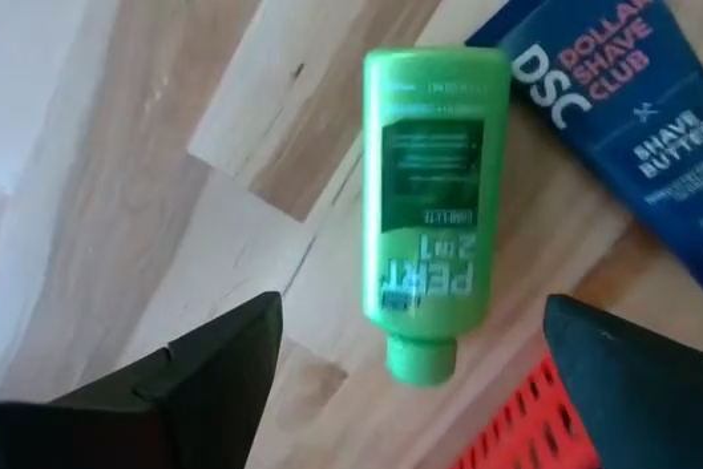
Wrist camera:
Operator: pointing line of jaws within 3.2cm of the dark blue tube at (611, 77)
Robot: No
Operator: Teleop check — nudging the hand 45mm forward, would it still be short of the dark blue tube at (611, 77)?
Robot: No
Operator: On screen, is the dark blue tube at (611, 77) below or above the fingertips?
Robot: The dark blue tube at (611, 77) appears above the fingertips in the photo.
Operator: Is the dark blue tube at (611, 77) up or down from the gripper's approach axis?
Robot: You'd move up.
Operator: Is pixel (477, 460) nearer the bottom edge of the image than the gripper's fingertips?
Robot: Yes.
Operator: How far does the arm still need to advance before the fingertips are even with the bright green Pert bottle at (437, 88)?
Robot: About 0.013m along the axis.
